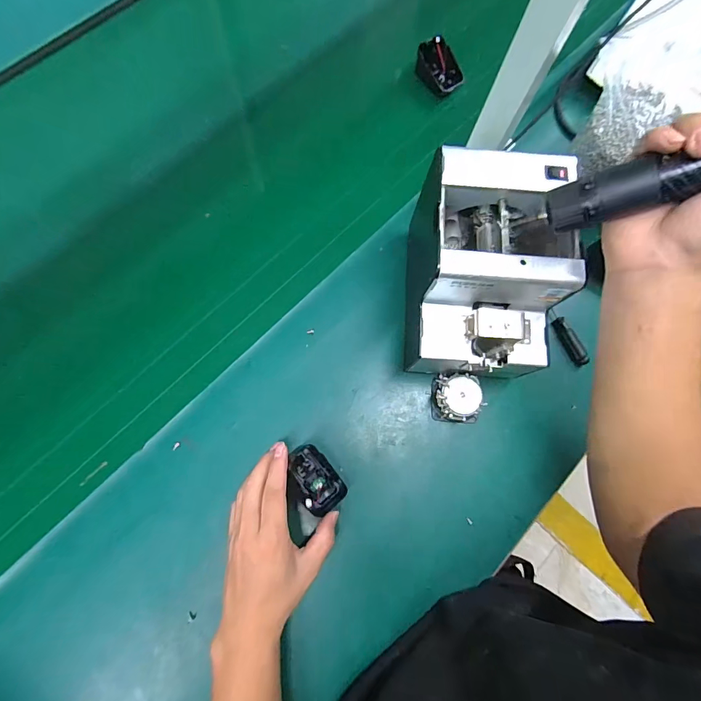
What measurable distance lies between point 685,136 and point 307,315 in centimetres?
34.3

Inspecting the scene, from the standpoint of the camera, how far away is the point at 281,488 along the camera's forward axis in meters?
0.35

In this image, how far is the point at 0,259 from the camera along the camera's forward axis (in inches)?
18.98

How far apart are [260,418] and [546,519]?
1.11 meters

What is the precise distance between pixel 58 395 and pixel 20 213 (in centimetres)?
22.7

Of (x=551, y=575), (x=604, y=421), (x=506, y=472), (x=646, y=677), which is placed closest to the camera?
(x=646, y=677)

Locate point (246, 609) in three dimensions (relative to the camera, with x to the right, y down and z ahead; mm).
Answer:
(-87, 215, 326)

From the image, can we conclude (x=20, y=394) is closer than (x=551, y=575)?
Yes

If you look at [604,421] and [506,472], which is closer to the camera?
[604,421]

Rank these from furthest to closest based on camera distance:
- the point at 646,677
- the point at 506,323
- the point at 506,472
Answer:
the point at 506,472, the point at 506,323, the point at 646,677

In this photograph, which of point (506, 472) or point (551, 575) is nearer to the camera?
point (506, 472)

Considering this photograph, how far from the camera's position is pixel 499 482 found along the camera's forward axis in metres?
0.42

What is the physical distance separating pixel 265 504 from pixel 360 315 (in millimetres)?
227

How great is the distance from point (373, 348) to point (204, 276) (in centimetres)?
23.1

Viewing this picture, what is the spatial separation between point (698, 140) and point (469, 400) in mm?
266

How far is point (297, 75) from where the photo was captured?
545mm

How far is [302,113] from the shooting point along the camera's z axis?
1.736 ft

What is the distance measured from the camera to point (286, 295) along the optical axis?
1.585ft

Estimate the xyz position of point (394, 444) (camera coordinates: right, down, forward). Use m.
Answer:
(0.048, 0.101, 0.424)

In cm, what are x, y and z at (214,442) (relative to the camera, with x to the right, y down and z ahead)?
(-14.4, 9.8, 41.7)

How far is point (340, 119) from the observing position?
533mm

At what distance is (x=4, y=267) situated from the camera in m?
0.48

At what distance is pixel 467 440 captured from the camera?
0.43 meters
